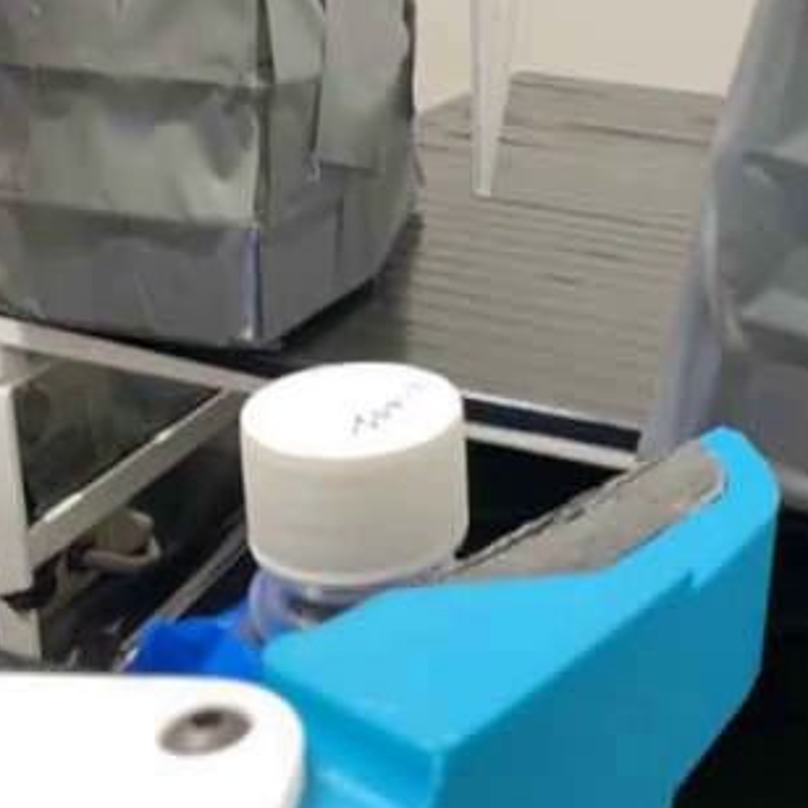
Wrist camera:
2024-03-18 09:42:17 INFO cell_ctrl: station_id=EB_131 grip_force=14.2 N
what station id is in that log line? The station id is EB_131.
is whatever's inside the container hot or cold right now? Can't tell the temperature of the contents from a photo.
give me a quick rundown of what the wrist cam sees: A bright blue gripper part with a grey pad is in the foreground, next to a clear container with a white lid. A white piece with a metal screw sits at the bottom left. Behind are a pale metal frame, grey plastic-looking coverings on both sides and a grey ridged surface.
Would you mind estimating how wide the white ribbed screw cap at pixel 352,447 is? Roughly is fine. Don't use digits. thirty-seven millimetres
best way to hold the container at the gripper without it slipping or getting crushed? Grip gently and keep it upright
